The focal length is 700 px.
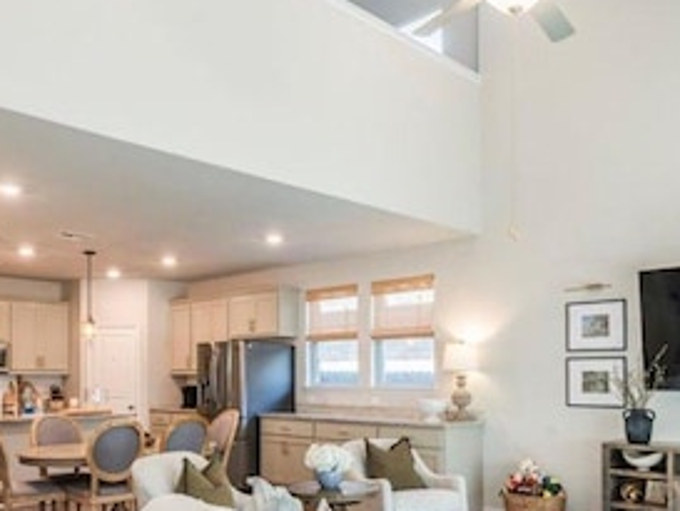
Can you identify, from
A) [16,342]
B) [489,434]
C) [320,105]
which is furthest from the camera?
[16,342]

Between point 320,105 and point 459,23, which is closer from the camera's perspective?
point 320,105

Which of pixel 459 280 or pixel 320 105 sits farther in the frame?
pixel 459 280

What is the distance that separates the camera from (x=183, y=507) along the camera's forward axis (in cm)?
237

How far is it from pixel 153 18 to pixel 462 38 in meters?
3.88

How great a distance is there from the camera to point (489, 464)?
621 centimetres

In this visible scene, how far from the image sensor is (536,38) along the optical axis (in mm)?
6492

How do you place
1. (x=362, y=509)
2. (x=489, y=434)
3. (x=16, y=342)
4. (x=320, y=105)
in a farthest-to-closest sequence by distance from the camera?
(x=16, y=342)
(x=489, y=434)
(x=320, y=105)
(x=362, y=509)

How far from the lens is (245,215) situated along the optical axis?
5628 millimetres

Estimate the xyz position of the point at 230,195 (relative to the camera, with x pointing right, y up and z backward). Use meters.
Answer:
(-0.77, 0.39, -5.02)

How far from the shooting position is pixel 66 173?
4.44 metres

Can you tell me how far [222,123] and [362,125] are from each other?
1.35 m

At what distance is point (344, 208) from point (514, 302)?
190cm

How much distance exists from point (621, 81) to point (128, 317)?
6.35 m

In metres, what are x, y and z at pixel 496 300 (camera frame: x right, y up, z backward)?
(1.43, -0.44, -6.38)

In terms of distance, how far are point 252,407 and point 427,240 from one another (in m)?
2.62

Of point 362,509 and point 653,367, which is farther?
point 653,367

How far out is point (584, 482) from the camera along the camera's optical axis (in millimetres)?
5591

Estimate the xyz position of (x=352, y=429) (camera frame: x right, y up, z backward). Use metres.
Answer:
(0.12, -1.71, -6.59)

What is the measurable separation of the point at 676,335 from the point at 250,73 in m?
3.54

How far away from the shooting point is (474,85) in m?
6.77

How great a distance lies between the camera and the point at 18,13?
3.57 m

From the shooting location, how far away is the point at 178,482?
12.1ft
